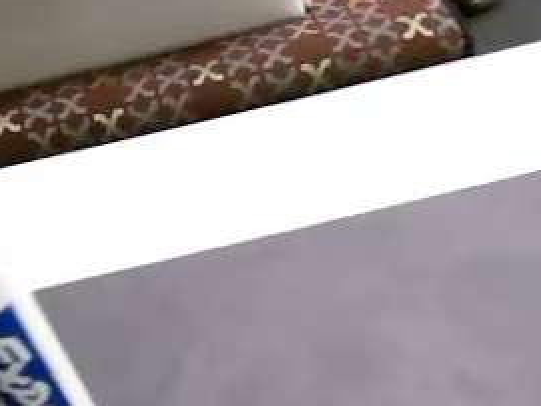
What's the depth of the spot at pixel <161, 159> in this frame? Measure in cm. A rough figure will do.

29 cm.

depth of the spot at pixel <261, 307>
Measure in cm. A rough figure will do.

22 cm.

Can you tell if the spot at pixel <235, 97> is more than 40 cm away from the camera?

Yes.

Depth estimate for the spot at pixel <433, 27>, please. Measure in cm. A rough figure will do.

63 cm.

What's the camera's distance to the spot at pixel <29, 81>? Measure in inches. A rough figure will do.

25 in.

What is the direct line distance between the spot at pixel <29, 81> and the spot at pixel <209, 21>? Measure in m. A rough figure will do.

0.17 m.

